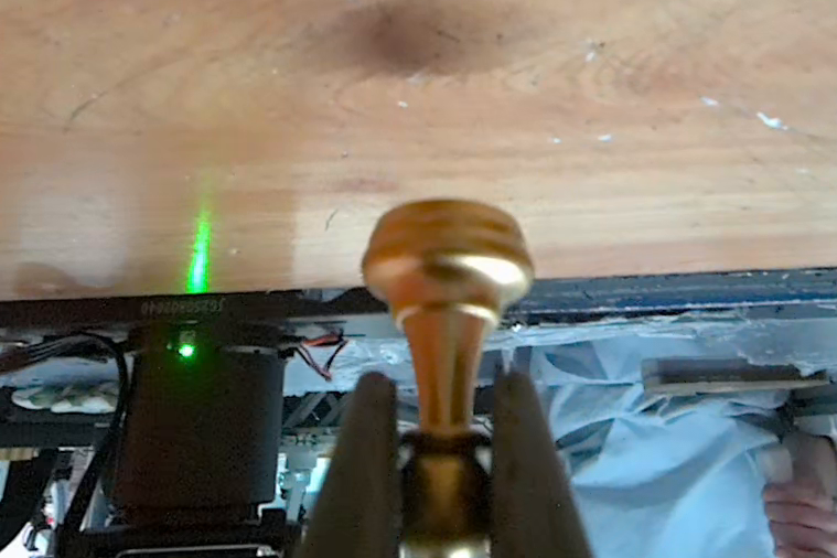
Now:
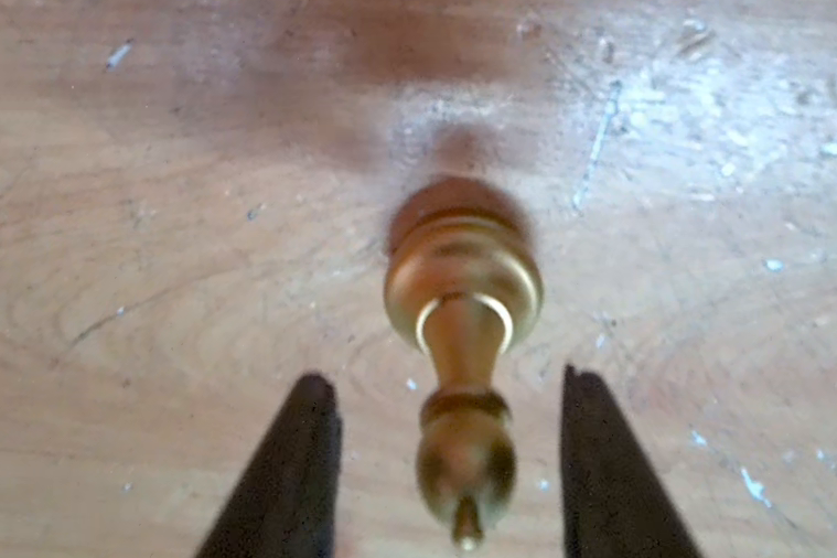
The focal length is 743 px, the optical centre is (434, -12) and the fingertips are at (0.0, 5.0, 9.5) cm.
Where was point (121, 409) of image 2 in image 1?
[146, 145]
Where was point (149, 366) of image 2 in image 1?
[149, 122]
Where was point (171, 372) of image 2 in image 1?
[171, 123]
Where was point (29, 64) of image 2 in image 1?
out of view
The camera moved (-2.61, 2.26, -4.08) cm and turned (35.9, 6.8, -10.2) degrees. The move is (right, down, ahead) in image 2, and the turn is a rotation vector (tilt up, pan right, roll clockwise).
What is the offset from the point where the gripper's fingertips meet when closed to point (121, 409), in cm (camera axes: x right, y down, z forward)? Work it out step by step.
Match in image 1: (146, 145)
Lens distortion: small
With the camera's turn undone = (146, 145) rotated by (-35.9, -6.8, 10.2) degrees = (-211, 736)
Disparity in x = -211 - 121 = -332 px
Pixels from centre = -211 - 434 = -645 px
Depth = (focal length * move right - pixels from centre * move ahead) / disparity = (743 * (-2.61) - (-645) * (-4.08)) / (-332) = (-1939.23 - 2631.6) / (-332) = -4570.83 / (-332) = 13.8 cm
Right of the camera: about -5.8 cm
Down from the camera: about 7.3 cm
Offset = (right, down, depth) - fingertips = (-5.8, 7.3, 13.8) - (0.0, 5.0, 9.5) = (-5.8, 2.3, 4.3) cm
If I closed now, would that point be between the fingertips? no
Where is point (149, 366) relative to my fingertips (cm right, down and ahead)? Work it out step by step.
Match in image 1: (149, 122)
Lens distortion: small
With the camera's turn undone = (149, 122) rotated by (-35.9, -6.8, 10.2) degrees = (-185, 690)
Disparity in x = -185 - 149 = -334 px
Pixels from centre = -185 - 434 = -619 px
Depth = (focal length * move right - pixels from centre * move ahead) / disparity = (743 * (-2.61) - (-619) * (-4.08)) / (-334) = (-1939.23 - 2525.52) / (-334) = -4464.75 / (-334) = 13.4 cm
Right of the camera: about -5.2 cm
Down from the camera: about 6.4 cm
Offset = (right, down, depth) - fingertips = (-5.2, 6.4, 13.4) - (0.0, 5.0, 9.5) = (-5.2, 1.4, 3.9) cm
If I closed now, would that point be between the fingertips? no
